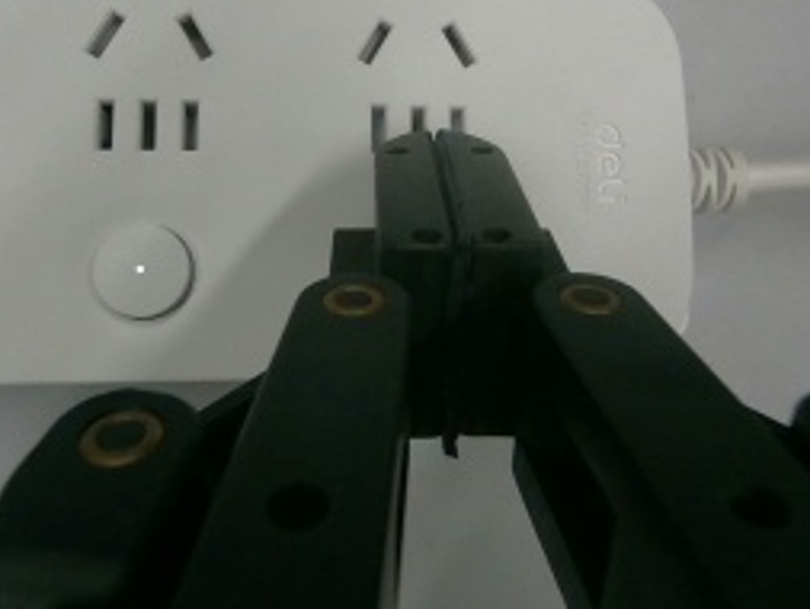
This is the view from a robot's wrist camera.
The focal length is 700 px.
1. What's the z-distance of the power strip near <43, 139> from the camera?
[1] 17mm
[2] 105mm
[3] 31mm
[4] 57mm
2
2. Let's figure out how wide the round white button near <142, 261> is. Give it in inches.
0.6in
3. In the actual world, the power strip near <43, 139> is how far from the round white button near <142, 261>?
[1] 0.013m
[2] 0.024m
2
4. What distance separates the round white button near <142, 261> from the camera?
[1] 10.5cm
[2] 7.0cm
1
